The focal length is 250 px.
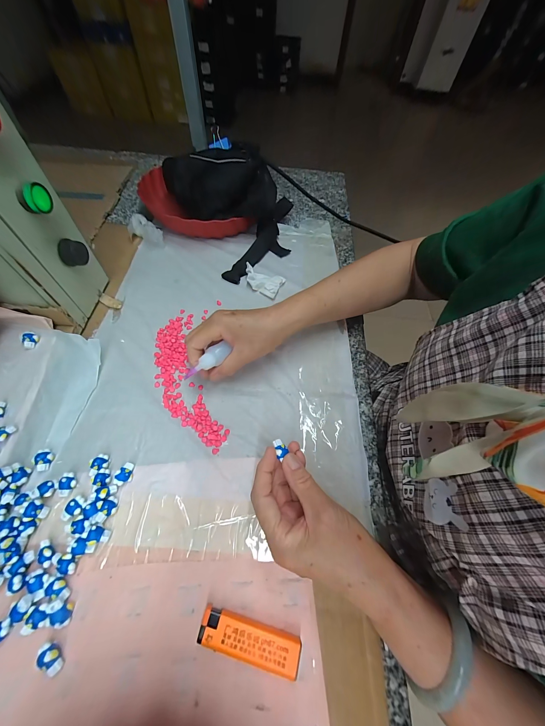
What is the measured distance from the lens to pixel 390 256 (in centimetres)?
34.1

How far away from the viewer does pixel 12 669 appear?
19.8cm

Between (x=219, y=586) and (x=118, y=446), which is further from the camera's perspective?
(x=118, y=446)

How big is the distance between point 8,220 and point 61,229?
6.2 cm

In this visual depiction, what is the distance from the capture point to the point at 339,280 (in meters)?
0.327

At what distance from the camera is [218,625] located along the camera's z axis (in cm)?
20.4

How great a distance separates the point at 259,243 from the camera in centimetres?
46.8

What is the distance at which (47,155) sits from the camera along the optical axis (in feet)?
2.117

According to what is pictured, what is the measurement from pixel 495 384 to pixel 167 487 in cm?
30.2

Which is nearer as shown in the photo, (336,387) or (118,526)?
(118,526)

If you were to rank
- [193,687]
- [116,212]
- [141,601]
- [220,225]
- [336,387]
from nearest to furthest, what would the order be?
[193,687] < [141,601] < [336,387] < [220,225] < [116,212]

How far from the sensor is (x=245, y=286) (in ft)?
1.368

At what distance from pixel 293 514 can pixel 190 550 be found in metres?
0.104

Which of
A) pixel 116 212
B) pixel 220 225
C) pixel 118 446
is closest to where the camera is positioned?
pixel 118 446

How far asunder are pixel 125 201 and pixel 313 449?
64.7 cm

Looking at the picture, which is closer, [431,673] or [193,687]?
[431,673]

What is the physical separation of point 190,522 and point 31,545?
142mm

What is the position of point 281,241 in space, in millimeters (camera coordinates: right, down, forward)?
(17, -235, 491)

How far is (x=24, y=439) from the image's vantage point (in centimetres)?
27.4

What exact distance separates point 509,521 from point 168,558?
0.872ft

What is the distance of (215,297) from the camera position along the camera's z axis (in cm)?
40.4

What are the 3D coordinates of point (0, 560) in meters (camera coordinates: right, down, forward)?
(-0.227, 0.165, 0.212)

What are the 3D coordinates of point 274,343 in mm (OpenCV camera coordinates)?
(3, -23, 297)
